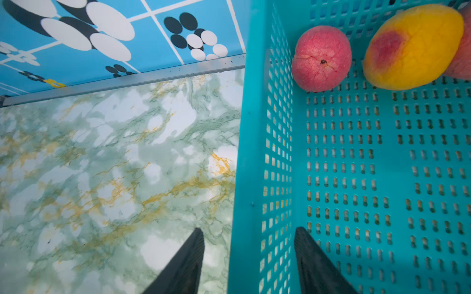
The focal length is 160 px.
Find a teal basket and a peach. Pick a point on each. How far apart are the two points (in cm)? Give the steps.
Teal basket: at (354, 164), depth ≈ 18.0 cm
Peach: at (322, 52), depth ≈ 15.9 cm
Difference in the image plane ≈ 11.2 cm
Depth difference = 18.0 − 15.9 = 2.1 cm
Straight-line distance = √(difference in the image plane² + depth difference²) = √(11.2² + 2.1²) = 11.4 cm
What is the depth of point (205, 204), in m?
0.22
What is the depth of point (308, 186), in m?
0.18
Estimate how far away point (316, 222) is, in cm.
17.5
